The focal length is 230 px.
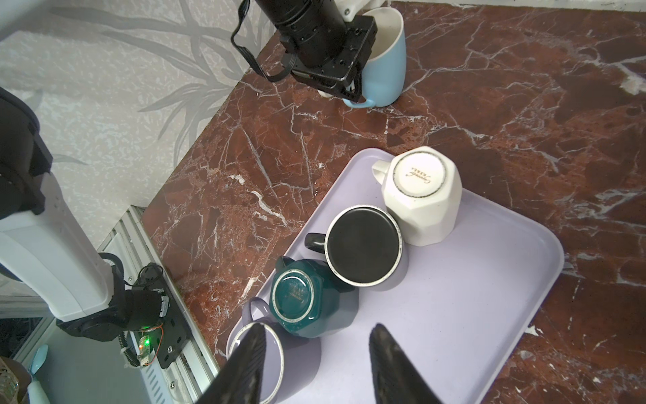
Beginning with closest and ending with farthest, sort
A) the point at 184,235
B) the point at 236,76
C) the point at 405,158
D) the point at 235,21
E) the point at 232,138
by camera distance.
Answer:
1. the point at 405,158
2. the point at 184,235
3. the point at 232,138
4. the point at 235,21
5. the point at 236,76

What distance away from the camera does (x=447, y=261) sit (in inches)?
10.97

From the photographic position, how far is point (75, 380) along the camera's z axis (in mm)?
477

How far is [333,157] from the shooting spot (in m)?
0.403

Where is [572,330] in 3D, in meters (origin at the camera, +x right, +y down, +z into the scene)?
(0.250, 0.114, 0.220)

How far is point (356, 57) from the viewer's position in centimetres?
22.8

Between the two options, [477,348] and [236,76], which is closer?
[477,348]

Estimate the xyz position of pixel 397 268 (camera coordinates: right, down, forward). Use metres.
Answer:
(0.079, 0.057, 0.215)

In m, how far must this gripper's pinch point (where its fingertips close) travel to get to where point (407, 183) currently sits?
0.171

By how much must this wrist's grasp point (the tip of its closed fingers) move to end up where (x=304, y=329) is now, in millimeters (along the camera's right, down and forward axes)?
(-9, 62, 124)

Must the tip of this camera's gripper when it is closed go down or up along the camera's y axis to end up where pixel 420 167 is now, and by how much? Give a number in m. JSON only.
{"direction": "up", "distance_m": 0.083}

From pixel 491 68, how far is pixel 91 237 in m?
0.923

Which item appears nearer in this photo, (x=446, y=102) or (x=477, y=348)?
(x=477, y=348)

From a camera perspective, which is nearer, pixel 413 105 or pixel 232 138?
pixel 413 105

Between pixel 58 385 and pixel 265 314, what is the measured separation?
1.808 ft

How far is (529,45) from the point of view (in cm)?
32.9

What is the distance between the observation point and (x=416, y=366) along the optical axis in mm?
257

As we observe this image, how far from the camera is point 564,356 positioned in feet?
0.711

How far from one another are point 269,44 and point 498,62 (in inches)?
20.36

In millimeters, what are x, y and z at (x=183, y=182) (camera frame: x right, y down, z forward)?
(-322, -49, 559)

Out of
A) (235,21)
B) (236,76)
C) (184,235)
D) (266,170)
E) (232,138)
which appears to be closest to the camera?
(266,170)

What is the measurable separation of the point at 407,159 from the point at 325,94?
0.252 m

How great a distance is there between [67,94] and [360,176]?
23.42 inches

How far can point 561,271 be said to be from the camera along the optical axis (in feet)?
0.776

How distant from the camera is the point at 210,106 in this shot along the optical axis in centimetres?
64.9

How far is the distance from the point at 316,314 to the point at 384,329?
144 millimetres

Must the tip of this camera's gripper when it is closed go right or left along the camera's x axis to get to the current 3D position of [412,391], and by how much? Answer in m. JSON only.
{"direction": "right", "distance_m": 0.027}
